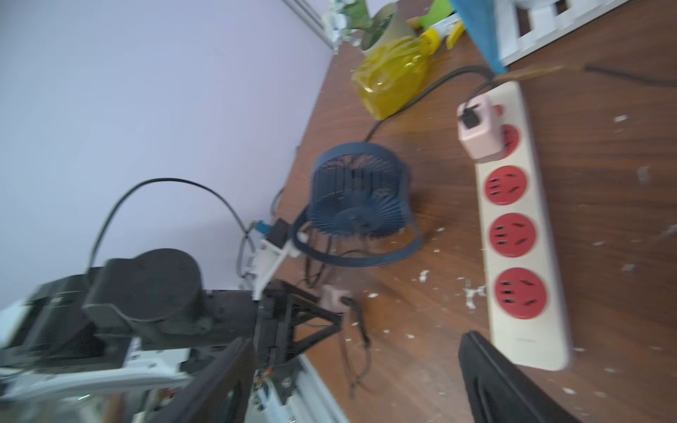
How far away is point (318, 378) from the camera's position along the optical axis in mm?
363

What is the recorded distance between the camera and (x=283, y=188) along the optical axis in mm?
686

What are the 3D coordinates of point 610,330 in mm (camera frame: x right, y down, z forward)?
(181, 76, 163)

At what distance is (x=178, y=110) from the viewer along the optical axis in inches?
21.59

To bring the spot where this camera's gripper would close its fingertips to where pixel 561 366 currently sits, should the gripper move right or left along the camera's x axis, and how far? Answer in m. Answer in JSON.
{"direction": "right", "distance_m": 0.142}

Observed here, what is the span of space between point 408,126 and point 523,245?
23.6 cm

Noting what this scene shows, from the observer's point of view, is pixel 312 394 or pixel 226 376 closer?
pixel 226 376

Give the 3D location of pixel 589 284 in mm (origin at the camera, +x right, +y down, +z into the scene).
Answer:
(179, 50, 177)

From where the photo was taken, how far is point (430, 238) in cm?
28.5

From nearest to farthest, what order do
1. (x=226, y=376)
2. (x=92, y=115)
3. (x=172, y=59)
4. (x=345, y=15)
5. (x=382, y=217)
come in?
(x=226, y=376) < (x=382, y=217) < (x=345, y=15) < (x=92, y=115) < (x=172, y=59)

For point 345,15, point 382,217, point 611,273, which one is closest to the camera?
point 611,273

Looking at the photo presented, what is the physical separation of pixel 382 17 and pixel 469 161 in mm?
271

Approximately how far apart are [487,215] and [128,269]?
1.034ft

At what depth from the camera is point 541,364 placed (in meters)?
0.165

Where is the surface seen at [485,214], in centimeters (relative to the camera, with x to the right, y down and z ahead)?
(12.4, 0.1, 21.7)

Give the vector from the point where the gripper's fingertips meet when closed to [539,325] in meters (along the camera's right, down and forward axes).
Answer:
(0.134, 0.024, 0.073)

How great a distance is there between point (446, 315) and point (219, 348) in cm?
24.0

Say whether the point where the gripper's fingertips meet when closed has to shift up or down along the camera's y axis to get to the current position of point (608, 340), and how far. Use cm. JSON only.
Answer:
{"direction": "down", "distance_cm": 3.2}

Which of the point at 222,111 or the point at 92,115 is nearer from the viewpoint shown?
the point at 92,115

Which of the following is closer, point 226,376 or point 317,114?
point 226,376

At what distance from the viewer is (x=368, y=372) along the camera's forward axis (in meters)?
0.300

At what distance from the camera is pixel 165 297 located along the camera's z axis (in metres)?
0.199

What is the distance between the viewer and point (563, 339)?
160 mm

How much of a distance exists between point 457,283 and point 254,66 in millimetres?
688

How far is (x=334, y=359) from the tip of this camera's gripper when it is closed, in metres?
0.296

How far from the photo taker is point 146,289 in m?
0.197

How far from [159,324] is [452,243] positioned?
0.288 meters
